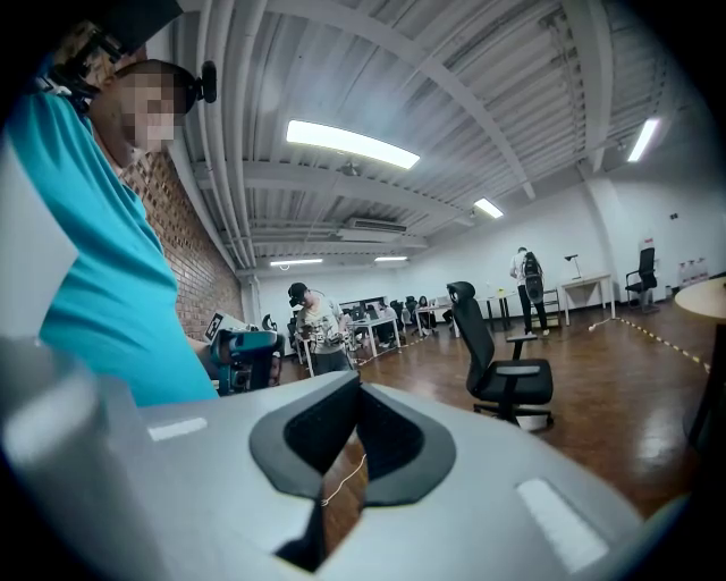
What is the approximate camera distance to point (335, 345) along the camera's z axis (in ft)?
5.152
